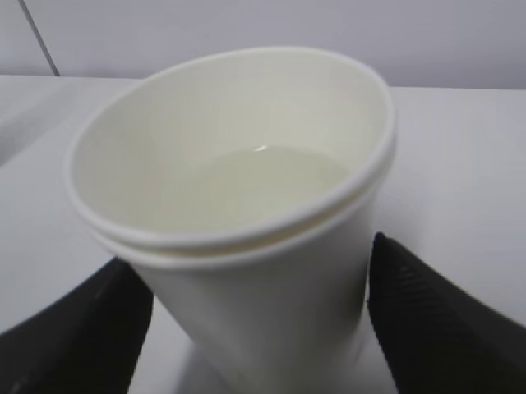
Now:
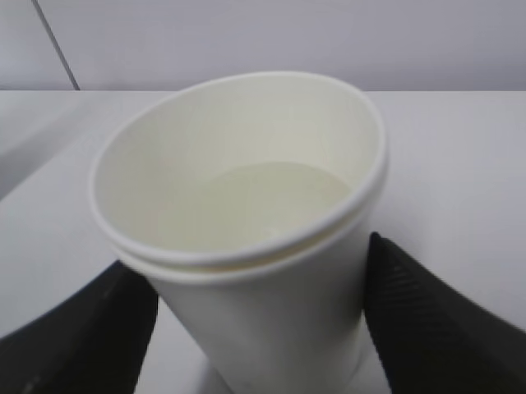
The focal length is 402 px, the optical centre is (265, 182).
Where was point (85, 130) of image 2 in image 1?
[64, 119]
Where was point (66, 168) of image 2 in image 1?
[43, 159]
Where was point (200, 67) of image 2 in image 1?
[189, 53]
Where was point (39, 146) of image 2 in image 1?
[16, 135]
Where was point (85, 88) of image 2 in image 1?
[67, 74]
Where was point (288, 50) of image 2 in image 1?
[283, 35]
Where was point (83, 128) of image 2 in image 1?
[63, 116]
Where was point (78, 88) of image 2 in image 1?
[58, 73]
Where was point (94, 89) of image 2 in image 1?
[76, 75]
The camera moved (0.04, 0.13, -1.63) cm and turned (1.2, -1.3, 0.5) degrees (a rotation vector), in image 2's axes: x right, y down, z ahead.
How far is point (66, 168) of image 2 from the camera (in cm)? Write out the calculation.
Match in image 1: (43, 159)
Lens distortion: small
Corrected for the turn = (43, 159) rotated by (-1.2, 1.3, -0.5) degrees = (55, 170)
Shift in x = 55 - 66 = -11 px
Pixels from centre = 55 - 265 = -210 px
Depth = (focal length * move right - pixels from centre * move ahead) / shift = (402 * 0.04 - (-210) * (-1.63)) / (-11) = (16.08 - 342.3) / (-11) = -326.22 / (-11) = 29.7 cm
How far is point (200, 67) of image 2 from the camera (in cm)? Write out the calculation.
Match in image 1: (189, 53)
Lens distortion: small
Corrected for the turn = (189, 53) rotated by (-1.2, 1.3, -0.5) degrees = (198, 63)
Shift in y = 63 - 67 = -4 px, too small to triangulate
Depth ~ 35.1 cm
